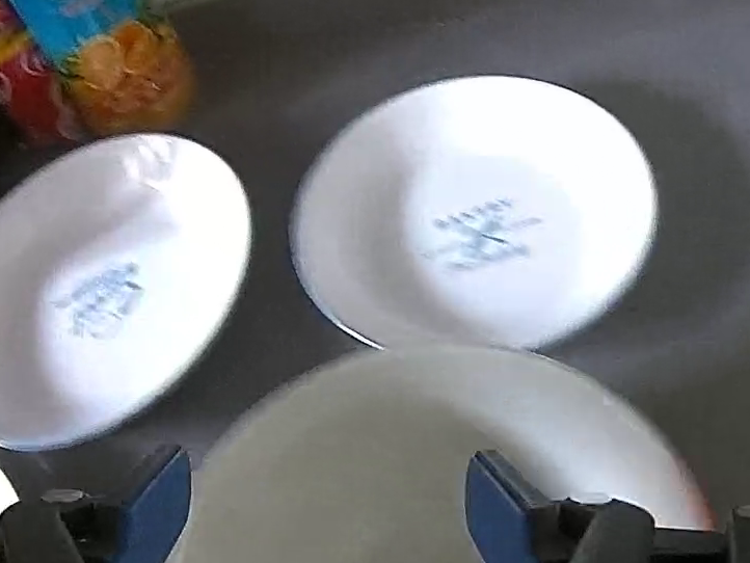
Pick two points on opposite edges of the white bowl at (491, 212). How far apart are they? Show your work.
Physical size ≈ 18.1 cm
Opposite edges: (295, 209), (656, 214)
Size in pixels = √((656 - 295)² + (214 - 209)²) = 361 px
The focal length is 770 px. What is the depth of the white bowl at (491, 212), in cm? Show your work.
Depth = focal length · physical size / size in pixels = 770 · 18.1 / 361 = 38.6 cm
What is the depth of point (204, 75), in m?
0.542
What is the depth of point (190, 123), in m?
0.516
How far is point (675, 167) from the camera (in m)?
0.386
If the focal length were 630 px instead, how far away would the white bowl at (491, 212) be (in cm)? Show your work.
Depth = focal length · physical size / size in pixels = 630 · 18.1 / 361 = 31.6 cm
